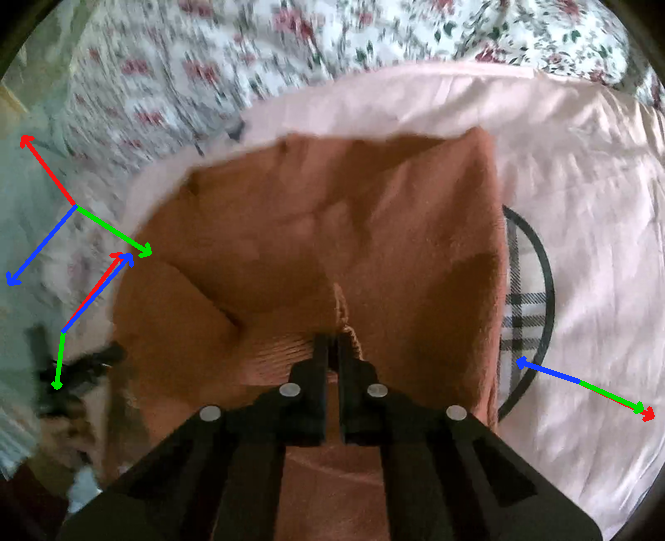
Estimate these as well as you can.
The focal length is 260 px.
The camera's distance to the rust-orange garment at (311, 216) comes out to 7 inches.
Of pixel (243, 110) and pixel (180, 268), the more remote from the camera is pixel (243, 110).
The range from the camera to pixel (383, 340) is 5 inches.
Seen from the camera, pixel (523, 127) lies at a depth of 5 inches.
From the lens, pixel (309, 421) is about 3 inches away.
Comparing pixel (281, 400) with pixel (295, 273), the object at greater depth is pixel (295, 273).
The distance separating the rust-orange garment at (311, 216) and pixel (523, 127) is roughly 7 inches.
